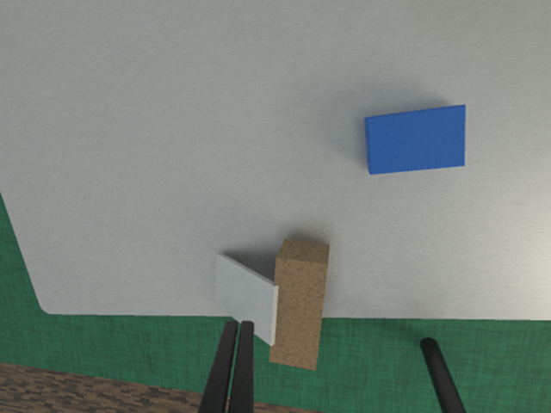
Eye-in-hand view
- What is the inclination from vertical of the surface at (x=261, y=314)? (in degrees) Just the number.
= 57
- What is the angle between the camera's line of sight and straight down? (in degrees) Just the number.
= 20
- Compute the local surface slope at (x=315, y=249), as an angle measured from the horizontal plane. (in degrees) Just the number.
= 90
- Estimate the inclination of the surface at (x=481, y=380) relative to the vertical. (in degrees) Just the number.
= 90
